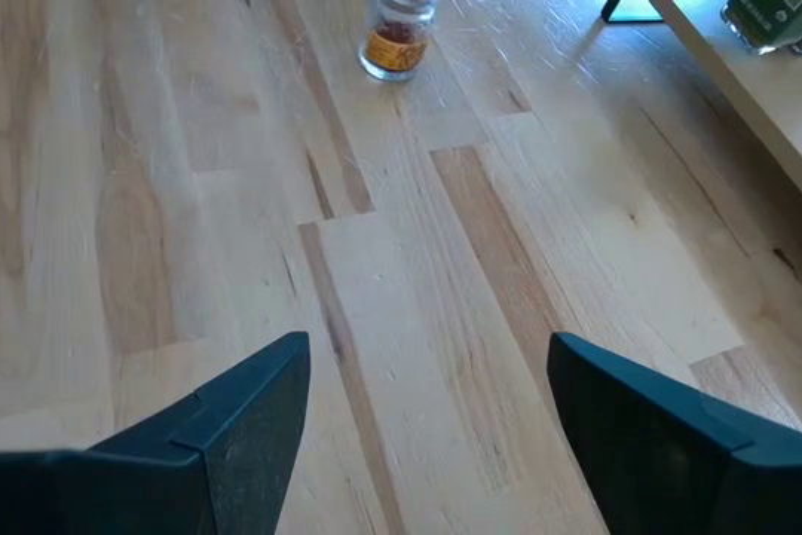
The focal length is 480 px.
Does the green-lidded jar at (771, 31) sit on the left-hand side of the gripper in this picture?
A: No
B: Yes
A: No
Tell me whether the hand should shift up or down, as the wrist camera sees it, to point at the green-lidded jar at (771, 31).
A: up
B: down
A: up
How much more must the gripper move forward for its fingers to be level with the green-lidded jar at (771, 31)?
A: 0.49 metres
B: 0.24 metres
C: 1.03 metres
B: 0.24 metres
